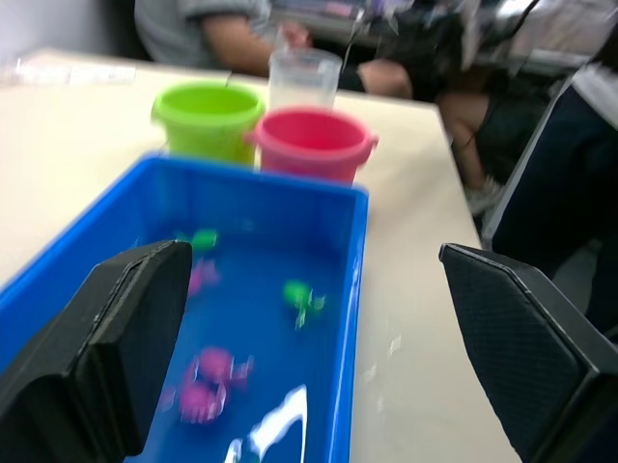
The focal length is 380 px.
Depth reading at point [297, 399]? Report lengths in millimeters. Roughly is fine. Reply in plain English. Point [297, 399] sits about 232 mm away.
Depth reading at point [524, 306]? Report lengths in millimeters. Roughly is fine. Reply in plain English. Point [524, 306] sits about 67 mm away.
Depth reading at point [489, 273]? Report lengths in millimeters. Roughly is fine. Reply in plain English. Point [489, 273] sits about 79 mm away.
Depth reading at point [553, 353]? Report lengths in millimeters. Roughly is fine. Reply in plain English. Point [553, 353] sits about 61 mm away.
